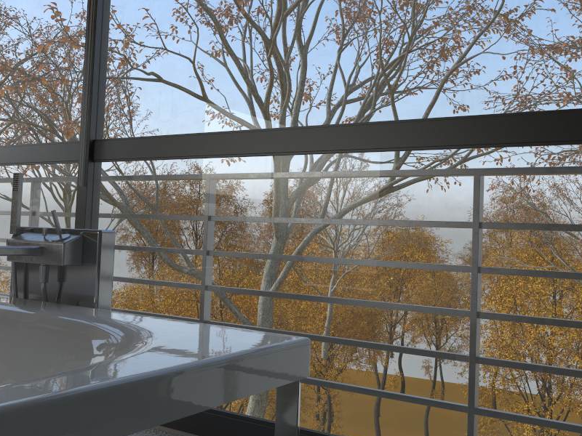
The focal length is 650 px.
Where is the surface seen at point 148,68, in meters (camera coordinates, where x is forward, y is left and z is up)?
(4.21, 0.93, 0.98)

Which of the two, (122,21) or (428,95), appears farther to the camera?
(122,21)

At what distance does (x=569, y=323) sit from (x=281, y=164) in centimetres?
1041

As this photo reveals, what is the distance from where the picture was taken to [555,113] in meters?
1.69

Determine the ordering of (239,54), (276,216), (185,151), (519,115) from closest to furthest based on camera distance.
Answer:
(519,115) → (185,151) → (239,54) → (276,216)

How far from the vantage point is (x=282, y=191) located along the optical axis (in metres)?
14.7

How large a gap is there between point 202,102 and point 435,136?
236 centimetres

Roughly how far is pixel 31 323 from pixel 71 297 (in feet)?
0.84

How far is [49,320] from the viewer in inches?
63.7

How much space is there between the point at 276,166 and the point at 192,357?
1301cm

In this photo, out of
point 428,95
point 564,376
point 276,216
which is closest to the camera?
point 428,95

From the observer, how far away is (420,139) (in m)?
1.90

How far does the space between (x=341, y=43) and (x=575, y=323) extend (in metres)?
12.5

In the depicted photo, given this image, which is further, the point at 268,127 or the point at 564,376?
the point at 564,376

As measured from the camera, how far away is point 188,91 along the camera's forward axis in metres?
12.0

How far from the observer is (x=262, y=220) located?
5210 millimetres

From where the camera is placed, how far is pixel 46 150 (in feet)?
9.32

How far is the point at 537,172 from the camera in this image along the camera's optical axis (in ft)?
15.7

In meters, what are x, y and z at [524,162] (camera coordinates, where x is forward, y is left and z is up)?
(3.33, -1.22, 0.29)

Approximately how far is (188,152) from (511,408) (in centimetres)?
5140

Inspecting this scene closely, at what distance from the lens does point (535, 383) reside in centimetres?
313

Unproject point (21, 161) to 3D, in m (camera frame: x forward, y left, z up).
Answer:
(2.93, 1.21, 0.25)
